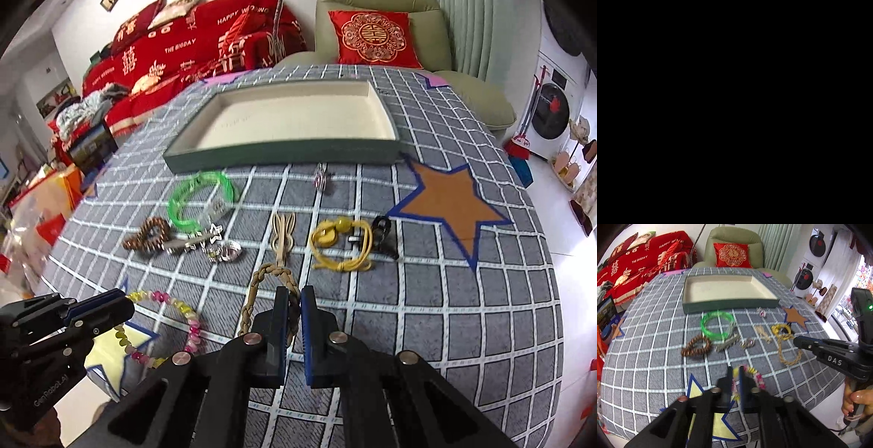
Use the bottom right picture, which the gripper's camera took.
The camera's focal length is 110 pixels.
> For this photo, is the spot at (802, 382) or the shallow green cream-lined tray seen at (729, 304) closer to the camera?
Pretty sure it's the spot at (802, 382).
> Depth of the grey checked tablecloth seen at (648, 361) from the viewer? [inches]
6.0in, roughly.
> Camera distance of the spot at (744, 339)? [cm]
It's 22.3cm away.
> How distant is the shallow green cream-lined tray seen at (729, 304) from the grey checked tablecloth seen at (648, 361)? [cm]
About 22.9cm.
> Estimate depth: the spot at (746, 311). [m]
Roughly 0.281m.
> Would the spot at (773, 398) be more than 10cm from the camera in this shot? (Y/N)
N
